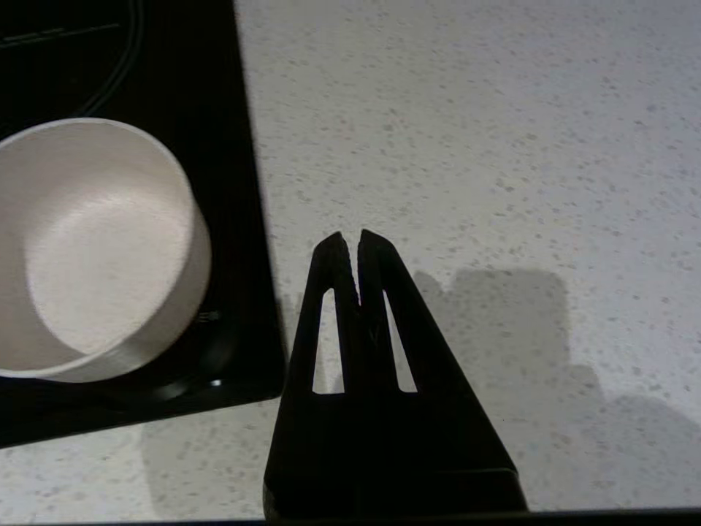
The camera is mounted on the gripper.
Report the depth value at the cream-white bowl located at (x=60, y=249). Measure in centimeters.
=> 23.9 centimeters
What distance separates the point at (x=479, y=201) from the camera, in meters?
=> 0.260 meters
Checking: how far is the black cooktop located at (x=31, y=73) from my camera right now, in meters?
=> 0.294 meters
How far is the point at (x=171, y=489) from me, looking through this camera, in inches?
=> 8.0 inches
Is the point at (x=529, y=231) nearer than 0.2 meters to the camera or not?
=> No
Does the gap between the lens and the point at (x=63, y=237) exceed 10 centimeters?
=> Yes
